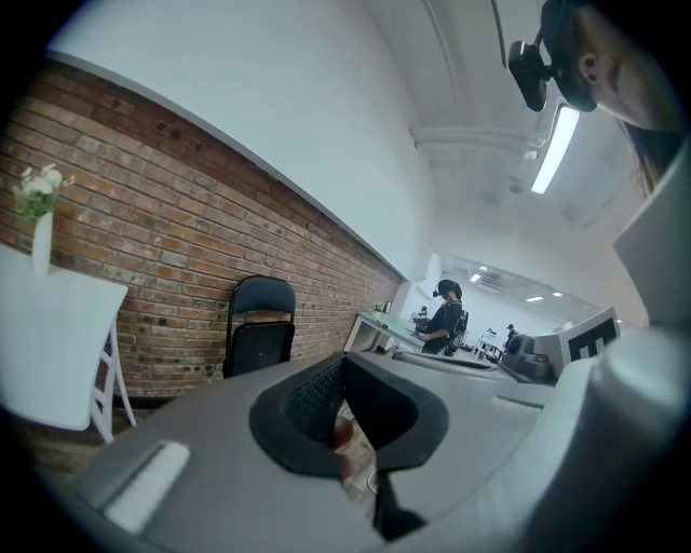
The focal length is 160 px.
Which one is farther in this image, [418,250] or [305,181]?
[418,250]

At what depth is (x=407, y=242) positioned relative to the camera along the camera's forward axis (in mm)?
2071

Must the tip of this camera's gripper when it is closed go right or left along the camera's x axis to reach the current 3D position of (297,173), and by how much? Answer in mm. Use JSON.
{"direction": "left", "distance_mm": 221}

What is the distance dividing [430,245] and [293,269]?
2738mm

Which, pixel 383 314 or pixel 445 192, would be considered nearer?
pixel 383 314

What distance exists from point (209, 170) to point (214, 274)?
1.524ft

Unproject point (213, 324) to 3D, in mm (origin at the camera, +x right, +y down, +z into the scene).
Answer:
(-675, 249, 697)

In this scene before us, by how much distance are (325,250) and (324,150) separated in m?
0.644

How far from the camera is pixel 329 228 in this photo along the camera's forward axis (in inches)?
44.44

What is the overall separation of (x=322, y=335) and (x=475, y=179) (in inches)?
117.70

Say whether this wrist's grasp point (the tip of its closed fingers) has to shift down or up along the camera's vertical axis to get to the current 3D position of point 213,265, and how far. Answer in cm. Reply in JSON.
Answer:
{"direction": "up", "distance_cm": 10.6}

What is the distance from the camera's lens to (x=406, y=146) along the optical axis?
1331mm

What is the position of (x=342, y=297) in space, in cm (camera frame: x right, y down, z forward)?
(-0.6, 20.1, 154.4)

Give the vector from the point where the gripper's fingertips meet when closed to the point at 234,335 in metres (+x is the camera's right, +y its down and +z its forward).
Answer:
(-0.522, 0.225, 0.556)

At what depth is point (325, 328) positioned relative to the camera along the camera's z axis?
4.864ft

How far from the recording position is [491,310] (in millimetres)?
4114

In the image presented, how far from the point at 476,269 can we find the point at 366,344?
425.5 cm

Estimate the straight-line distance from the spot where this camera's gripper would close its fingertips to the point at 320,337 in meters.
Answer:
1.467

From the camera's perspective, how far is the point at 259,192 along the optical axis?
0.691 metres

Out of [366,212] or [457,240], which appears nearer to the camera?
[366,212]

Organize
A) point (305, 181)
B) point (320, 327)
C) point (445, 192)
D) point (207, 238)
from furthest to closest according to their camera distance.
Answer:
point (445, 192)
point (320, 327)
point (305, 181)
point (207, 238)

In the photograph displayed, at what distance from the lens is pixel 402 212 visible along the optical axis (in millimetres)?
1657

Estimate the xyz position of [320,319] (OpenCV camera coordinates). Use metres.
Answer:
(-0.201, 0.368, 1.372)

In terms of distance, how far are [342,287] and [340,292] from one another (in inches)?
1.79

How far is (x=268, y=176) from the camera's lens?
690 millimetres

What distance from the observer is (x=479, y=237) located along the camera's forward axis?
2.304m

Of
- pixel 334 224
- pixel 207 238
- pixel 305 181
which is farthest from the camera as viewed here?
pixel 334 224
